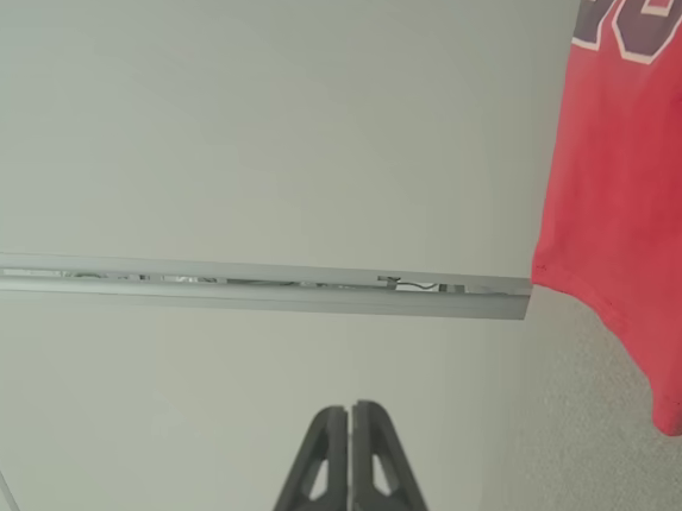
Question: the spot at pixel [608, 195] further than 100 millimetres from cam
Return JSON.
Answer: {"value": true}

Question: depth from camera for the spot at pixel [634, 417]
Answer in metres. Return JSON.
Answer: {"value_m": 0.296}

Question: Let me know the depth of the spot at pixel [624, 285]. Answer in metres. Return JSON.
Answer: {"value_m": 0.272}

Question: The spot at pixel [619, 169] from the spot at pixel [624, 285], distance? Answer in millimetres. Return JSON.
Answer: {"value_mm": 52}

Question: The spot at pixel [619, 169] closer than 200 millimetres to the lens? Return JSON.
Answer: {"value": false}

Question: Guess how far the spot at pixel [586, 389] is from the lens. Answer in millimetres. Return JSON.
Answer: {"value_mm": 363}

